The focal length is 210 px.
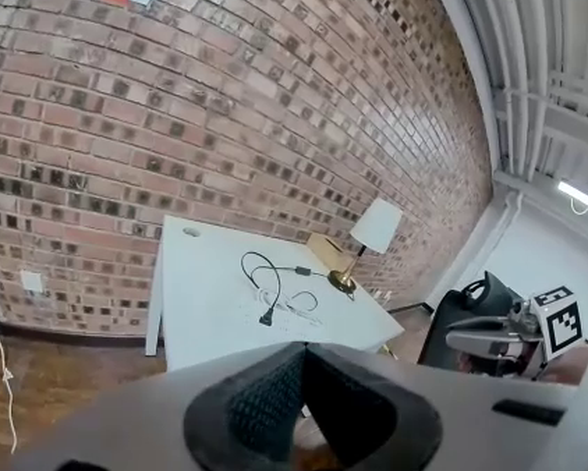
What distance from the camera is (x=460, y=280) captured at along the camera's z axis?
2.849 metres

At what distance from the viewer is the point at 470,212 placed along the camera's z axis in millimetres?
2367

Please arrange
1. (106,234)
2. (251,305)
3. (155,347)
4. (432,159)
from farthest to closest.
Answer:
(432,159) → (155,347) → (106,234) → (251,305)

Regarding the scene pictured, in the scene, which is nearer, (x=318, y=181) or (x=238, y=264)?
(x=238, y=264)

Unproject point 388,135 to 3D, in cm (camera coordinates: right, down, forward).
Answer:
(48.4, -52.3, 98.2)

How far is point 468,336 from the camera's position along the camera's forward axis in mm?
211

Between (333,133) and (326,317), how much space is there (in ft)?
2.367

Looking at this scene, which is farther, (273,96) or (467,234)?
(467,234)

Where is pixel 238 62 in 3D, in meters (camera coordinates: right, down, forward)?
(-0.174, -0.540, 0.542)

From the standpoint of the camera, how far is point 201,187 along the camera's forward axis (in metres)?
0.694

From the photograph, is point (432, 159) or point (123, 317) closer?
point (123, 317)

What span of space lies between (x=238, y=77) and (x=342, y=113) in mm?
440

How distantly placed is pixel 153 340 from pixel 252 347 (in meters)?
0.782

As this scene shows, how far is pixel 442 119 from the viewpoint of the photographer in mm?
1124

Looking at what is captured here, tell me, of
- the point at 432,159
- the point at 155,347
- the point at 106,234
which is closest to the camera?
the point at 106,234

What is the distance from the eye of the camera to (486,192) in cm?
244.1

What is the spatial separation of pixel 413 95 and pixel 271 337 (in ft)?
4.238

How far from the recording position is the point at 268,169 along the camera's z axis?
2.567 feet

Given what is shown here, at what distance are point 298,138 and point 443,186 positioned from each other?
1488mm

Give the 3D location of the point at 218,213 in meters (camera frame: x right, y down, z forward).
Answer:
(-0.287, -0.083, 0.774)

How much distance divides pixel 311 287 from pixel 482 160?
256.7cm

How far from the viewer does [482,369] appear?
0.713 ft

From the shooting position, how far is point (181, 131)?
22.65 inches
